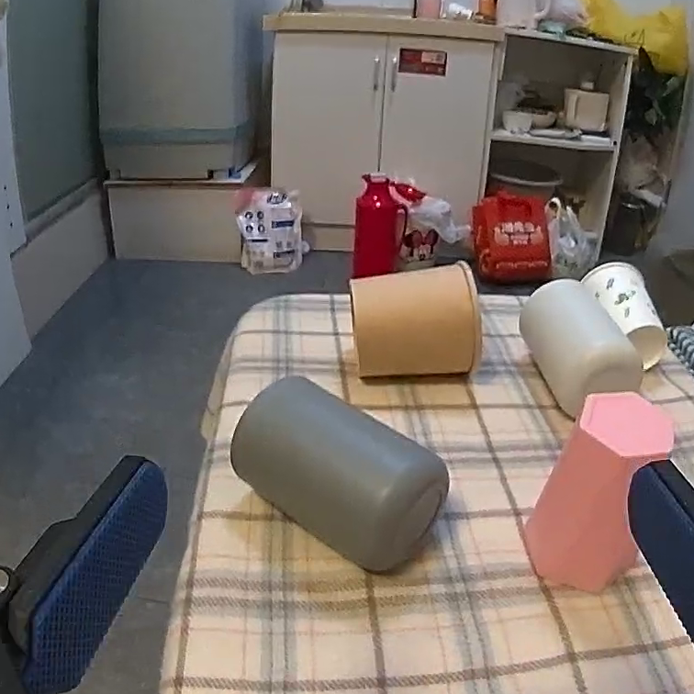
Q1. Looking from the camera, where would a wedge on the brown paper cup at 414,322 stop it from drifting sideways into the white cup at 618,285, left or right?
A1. Right

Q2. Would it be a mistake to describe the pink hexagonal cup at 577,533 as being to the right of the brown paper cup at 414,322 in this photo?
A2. No

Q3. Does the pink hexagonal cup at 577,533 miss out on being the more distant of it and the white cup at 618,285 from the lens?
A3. Yes

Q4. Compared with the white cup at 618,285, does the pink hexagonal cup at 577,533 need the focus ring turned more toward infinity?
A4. No

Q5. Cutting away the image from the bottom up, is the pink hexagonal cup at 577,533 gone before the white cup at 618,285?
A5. Yes

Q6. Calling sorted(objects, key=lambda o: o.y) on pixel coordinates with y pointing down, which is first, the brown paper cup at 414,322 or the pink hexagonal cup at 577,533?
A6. The brown paper cup

